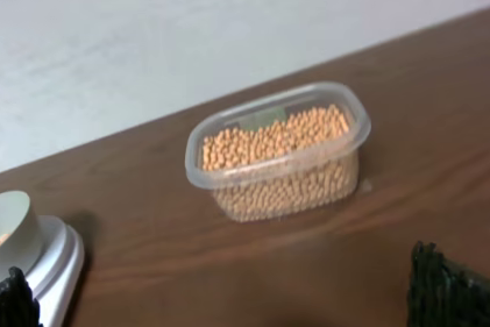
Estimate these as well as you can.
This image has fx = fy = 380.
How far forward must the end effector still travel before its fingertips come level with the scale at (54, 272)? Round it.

About 20cm.

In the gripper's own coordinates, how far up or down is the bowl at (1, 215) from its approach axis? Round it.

14cm down.

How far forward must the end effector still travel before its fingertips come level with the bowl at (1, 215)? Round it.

About 26cm.

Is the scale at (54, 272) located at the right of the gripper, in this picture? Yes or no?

No.

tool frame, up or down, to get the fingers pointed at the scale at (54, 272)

Down.

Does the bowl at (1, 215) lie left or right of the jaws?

Left.

